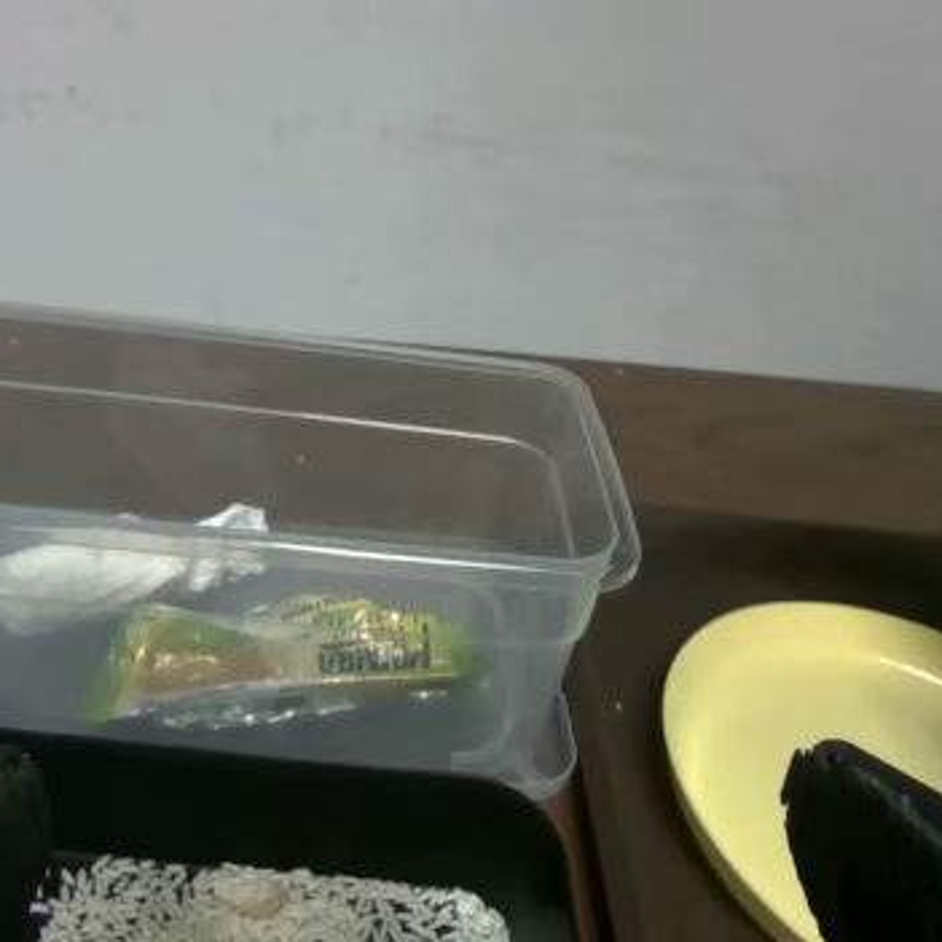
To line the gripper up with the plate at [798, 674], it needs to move sixteen centimetres to the right.
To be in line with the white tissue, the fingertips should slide ten centimetres to the left.
